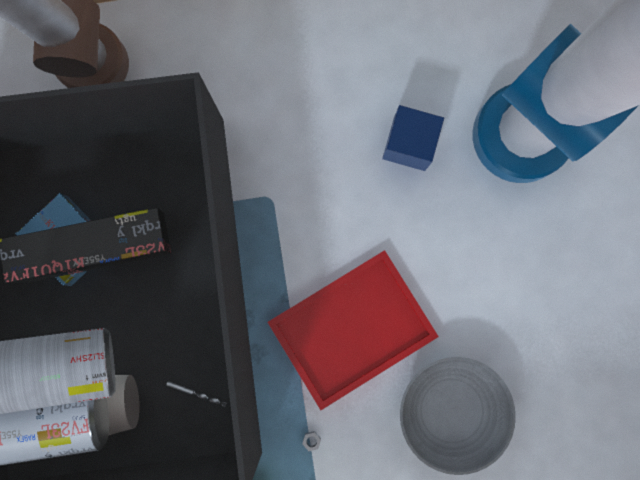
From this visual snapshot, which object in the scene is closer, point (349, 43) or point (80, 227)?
point (80, 227)

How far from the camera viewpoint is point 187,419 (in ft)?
2.552

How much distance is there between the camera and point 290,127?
0.815 meters

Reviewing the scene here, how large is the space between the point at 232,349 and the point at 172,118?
28.8 cm

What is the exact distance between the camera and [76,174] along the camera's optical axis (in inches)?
31.64

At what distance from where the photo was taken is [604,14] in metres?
0.418

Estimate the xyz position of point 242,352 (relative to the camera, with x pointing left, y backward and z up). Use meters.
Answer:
(0.083, -0.710, -0.120)

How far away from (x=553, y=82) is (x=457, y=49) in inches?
11.17

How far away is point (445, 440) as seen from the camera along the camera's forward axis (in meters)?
0.777

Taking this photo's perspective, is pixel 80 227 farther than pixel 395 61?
No

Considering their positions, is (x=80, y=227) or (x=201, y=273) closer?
(x=80, y=227)

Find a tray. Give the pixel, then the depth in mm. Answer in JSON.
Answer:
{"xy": [352, 330], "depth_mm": 788}

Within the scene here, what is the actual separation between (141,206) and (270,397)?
27.5 centimetres

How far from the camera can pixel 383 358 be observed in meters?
0.785

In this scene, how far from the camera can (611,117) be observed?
601 millimetres

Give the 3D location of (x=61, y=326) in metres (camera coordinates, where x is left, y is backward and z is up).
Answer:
(0.305, -0.787, -0.102)

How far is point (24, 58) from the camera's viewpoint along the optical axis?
2.695 ft

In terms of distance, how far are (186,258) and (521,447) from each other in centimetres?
45.3

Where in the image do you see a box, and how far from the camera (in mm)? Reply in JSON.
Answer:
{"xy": [84, 246], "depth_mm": 731}
